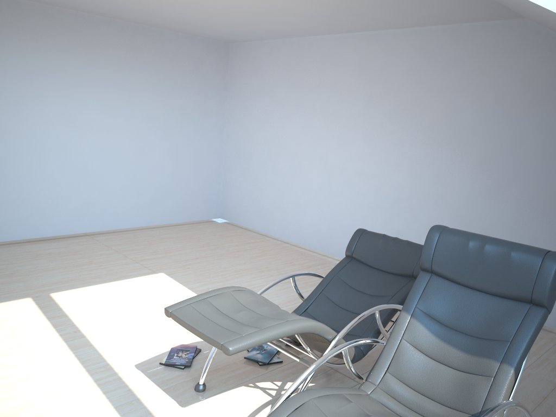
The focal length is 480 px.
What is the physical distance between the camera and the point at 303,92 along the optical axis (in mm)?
6721

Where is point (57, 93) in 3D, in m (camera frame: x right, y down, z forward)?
(-2.79, -1.46, 6.10)

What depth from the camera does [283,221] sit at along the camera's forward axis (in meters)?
7.18

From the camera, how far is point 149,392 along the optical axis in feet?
10.3

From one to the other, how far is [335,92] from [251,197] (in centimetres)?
224

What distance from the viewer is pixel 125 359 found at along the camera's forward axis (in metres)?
3.52

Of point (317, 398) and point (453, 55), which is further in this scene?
point (453, 55)

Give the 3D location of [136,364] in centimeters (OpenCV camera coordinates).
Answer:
(-102, 112, 346)

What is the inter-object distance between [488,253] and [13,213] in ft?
18.3

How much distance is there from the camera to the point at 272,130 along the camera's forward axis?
7220 mm

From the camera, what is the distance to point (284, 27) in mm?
6051

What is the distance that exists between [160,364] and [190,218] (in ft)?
14.9

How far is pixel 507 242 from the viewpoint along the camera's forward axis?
2.62 meters

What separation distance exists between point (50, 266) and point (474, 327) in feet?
14.9

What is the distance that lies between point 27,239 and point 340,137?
425cm

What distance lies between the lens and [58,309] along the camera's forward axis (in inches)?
168

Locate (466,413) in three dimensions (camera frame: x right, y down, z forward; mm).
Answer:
(921, 1003, 2356)

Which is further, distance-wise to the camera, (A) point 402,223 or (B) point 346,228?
(B) point 346,228

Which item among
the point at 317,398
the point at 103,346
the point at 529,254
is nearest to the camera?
the point at 317,398

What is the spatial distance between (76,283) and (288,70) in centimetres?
403

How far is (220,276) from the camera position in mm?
5462

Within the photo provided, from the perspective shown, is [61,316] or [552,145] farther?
[552,145]

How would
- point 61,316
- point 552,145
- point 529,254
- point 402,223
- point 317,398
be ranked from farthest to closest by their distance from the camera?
point 402,223, point 552,145, point 61,316, point 529,254, point 317,398
